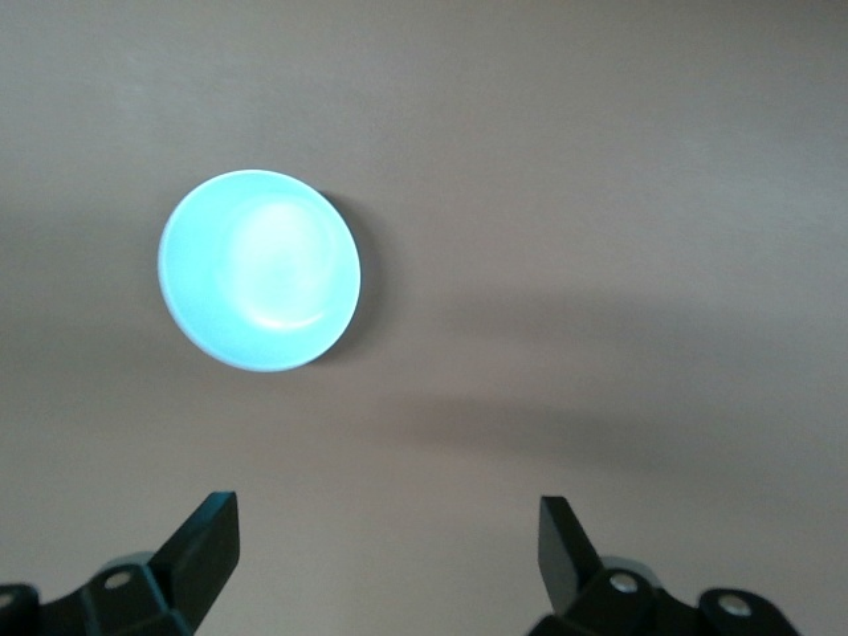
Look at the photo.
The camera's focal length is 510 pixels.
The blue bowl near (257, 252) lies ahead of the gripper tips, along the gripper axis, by 7.4 inches.
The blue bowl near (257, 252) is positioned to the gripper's left.
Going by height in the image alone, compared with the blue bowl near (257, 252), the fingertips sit lower.
